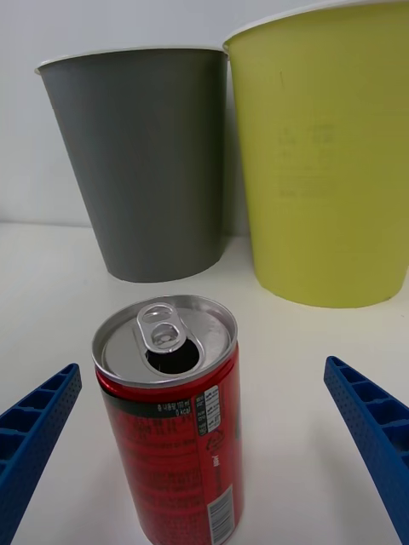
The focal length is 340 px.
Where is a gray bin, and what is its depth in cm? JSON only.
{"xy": [144, 157], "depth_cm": 31.8}
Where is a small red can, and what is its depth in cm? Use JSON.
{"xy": [174, 416], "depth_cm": 10.4}
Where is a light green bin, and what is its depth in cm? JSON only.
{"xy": [328, 162], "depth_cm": 24.8}
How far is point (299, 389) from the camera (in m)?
0.226
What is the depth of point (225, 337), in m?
0.118
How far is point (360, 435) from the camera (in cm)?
10.9
